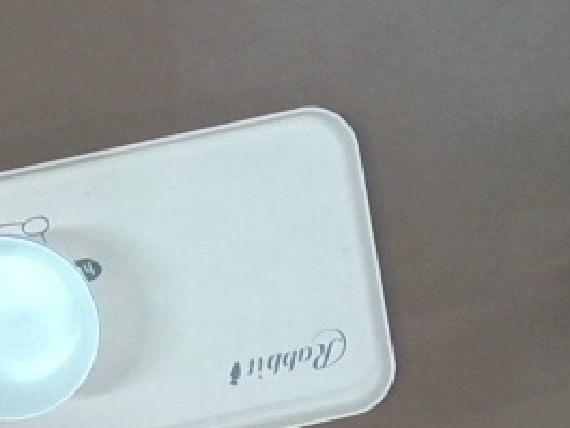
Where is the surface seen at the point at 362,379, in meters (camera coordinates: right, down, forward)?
(0.054, 0.119, 0.605)

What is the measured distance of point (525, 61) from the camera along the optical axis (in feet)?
1.992

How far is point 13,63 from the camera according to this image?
0.542m

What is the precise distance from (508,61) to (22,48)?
329 millimetres

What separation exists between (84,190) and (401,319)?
0.241 metres

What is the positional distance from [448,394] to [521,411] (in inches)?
2.25

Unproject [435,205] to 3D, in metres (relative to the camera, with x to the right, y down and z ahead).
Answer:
(0.102, -0.005, 0.606)

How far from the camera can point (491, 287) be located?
0.619 m

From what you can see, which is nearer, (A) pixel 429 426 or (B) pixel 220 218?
(B) pixel 220 218

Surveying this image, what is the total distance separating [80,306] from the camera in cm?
52.8

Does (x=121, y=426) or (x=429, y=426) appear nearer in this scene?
(x=121, y=426)

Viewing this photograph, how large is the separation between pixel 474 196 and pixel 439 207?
0.025 meters

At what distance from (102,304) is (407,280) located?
21.6 cm

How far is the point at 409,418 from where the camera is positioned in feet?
2.024

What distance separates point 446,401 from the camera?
2.038 feet

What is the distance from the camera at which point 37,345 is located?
0.546 m

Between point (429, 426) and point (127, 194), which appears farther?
point (429, 426)

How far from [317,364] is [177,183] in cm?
16.3

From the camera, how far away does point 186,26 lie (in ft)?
1.843

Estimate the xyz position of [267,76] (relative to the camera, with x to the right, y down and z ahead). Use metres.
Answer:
(-0.013, -0.092, 0.575)

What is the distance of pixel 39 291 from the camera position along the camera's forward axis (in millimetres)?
542
